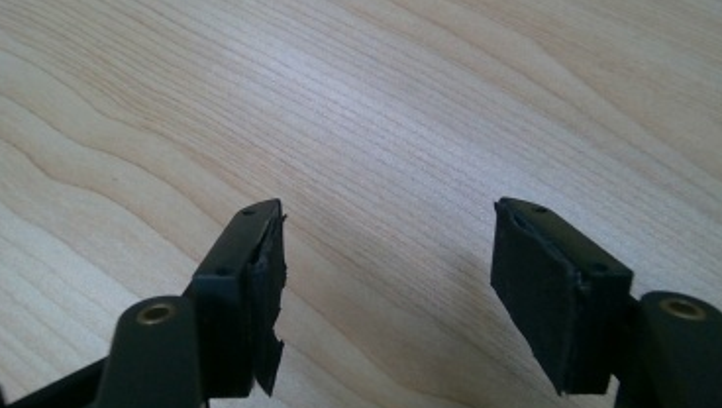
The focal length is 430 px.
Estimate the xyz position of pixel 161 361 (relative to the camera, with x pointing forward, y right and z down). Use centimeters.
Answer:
(5.5, -2.6, 2.1)

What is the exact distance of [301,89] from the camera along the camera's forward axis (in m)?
0.144

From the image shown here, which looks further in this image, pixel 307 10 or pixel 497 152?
pixel 307 10

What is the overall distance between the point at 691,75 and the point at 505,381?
11.2cm

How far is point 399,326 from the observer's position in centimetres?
11.8

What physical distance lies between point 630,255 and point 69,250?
0.168 m

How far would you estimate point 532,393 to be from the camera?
0.111 meters

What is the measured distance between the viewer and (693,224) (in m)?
0.122

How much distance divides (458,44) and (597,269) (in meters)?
0.101

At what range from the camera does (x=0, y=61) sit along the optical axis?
159 mm

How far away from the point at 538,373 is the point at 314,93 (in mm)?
107

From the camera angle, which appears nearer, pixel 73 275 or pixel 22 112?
pixel 73 275

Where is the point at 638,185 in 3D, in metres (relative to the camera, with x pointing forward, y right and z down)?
(0.126, 0.082, -0.006)

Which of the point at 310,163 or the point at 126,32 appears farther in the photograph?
the point at 126,32

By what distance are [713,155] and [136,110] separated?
0.606ft

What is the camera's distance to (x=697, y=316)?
63 mm

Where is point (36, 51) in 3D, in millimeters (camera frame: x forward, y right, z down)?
(159, -124, -58)

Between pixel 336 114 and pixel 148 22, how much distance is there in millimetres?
85

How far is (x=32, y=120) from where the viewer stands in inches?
5.86

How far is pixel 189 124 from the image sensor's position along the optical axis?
0.143 meters

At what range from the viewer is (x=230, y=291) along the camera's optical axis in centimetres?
6.7
